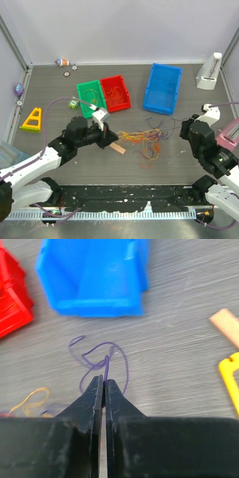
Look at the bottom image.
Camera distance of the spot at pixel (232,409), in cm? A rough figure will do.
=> The camera sees the spot at pixel (232,409) at a depth of 29 cm.
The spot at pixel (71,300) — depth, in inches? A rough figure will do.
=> The spot at pixel (71,300) has a depth from the camera of 14 in.
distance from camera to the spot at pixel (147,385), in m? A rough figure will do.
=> The camera sees the spot at pixel (147,385) at a depth of 0.33 m.
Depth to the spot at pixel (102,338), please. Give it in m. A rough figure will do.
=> The spot at pixel (102,338) lies at roughly 0.37 m from the camera.
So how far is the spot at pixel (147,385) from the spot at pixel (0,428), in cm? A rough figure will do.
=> The direct distance between the spot at pixel (147,385) and the spot at pixel (0,428) works out to 31 cm.
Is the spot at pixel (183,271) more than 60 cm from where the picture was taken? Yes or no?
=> No
